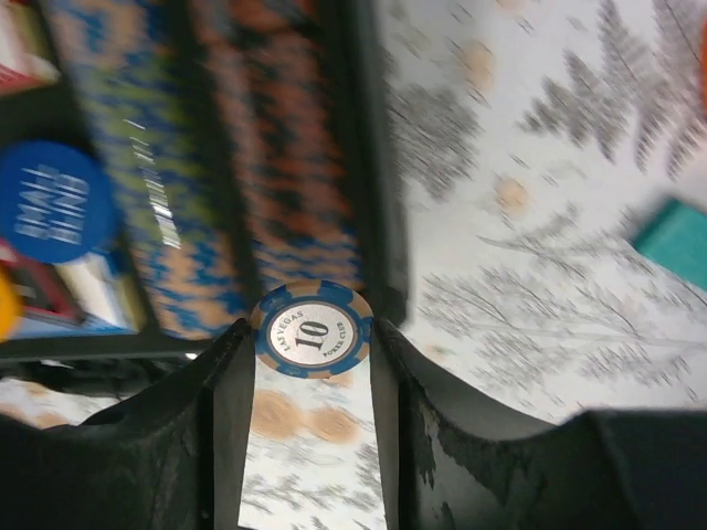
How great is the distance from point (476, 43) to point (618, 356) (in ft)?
0.537

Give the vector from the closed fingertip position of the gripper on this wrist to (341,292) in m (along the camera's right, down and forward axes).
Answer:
(0.009, -0.012, -0.009)

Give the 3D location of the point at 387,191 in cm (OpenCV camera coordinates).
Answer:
(1.2, -2.6, 17.5)

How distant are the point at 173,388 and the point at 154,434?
0.097 ft

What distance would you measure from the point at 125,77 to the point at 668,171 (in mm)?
214

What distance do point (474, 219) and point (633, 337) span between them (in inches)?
3.84

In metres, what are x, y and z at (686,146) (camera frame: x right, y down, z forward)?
(0.134, -0.048, 0.203)

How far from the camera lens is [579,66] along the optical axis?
0.196 meters

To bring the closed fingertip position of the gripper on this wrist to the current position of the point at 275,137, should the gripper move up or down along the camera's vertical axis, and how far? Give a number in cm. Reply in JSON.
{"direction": "up", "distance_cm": 6.2}

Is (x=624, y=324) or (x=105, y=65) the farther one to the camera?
(x=624, y=324)

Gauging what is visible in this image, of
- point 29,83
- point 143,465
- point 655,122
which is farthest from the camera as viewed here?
point 655,122

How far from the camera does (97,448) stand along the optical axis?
0.041 metres

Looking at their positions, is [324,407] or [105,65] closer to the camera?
[105,65]

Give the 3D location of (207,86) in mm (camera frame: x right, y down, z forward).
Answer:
(-51, -62, 164)

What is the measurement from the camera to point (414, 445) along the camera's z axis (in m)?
0.075

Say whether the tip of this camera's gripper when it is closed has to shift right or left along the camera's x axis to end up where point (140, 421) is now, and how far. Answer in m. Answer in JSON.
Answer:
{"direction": "left", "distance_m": 0.019}

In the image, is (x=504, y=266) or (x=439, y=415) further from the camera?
(x=504, y=266)

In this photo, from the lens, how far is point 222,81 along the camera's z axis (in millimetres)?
152

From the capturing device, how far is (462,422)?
2.79 inches

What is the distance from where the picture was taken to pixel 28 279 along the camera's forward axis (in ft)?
0.631

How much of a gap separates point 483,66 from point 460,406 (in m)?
0.163

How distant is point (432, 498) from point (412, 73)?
181 millimetres

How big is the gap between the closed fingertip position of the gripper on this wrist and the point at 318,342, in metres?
0.005

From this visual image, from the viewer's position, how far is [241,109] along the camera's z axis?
0.154 m

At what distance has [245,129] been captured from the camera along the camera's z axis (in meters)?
0.156

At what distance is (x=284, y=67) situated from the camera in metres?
0.148

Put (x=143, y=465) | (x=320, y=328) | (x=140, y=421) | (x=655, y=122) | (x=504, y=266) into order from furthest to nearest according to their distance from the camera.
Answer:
(x=504, y=266), (x=655, y=122), (x=320, y=328), (x=140, y=421), (x=143, y=465)
